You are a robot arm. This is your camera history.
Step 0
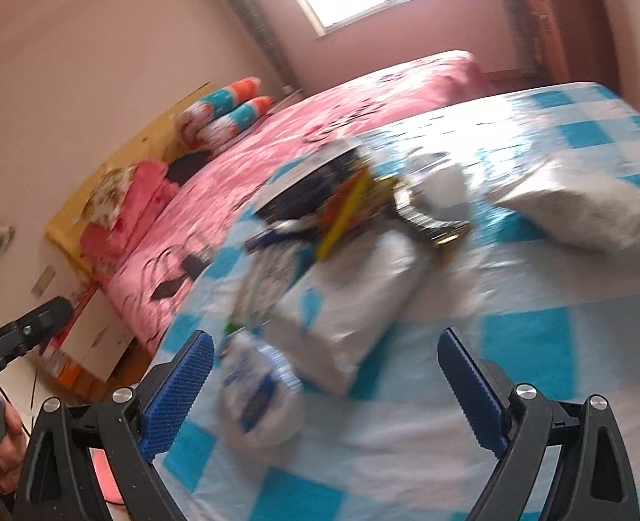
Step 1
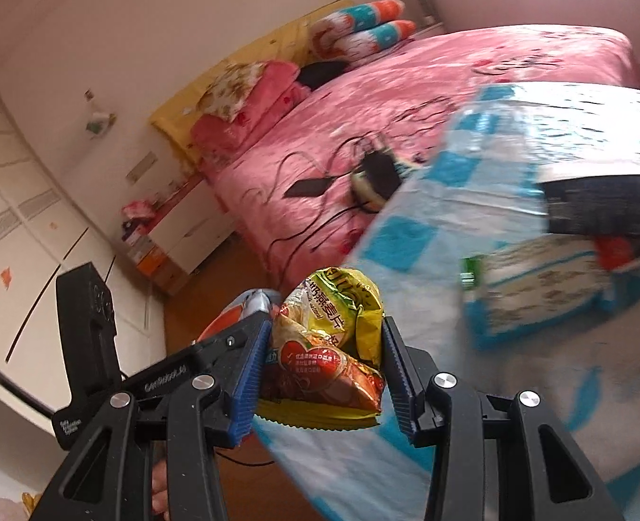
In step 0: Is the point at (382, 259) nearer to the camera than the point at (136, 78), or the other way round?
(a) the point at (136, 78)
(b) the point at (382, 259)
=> b
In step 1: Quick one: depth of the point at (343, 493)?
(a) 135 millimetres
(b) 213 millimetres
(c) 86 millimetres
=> a
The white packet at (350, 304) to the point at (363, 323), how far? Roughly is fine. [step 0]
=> 16 millimetres
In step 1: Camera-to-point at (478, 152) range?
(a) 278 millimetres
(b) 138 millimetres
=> a
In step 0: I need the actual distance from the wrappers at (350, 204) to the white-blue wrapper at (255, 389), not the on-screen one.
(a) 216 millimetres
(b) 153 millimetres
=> b
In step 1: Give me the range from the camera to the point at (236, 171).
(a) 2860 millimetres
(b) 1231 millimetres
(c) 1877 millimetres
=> b
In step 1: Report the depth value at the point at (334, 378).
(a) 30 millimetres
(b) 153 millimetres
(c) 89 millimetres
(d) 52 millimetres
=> c
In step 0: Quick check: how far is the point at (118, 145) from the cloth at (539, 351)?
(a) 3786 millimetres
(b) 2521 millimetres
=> b
